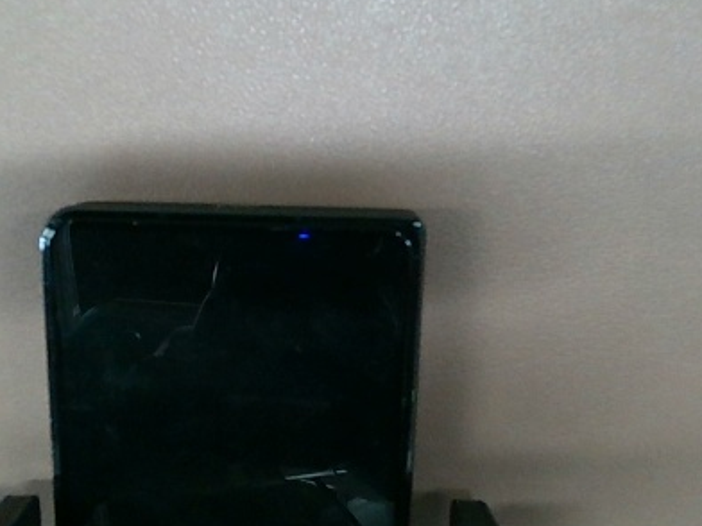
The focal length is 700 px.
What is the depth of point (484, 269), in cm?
13.7
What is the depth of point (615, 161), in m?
0.132
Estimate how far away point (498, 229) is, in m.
0.135
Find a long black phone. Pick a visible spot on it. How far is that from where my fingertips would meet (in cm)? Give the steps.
Where the fingertips would meet: at (246, 515), depth ≈ 16.4 cm
Long black phone: at (233, 442), depth ≈ 12.9 cm
Forward = object depth - fingertip depth = 12.9 - 16.4 = -3.5 cm
Right of the fingertips ≈ 0.0 cm
Down from the fingertips ≈ -2.7 cm
Straight-line distance = √(forward² + right² + down²) = √((-3.5)² + 0.0² + (-2.7)²) = 4.4 cm
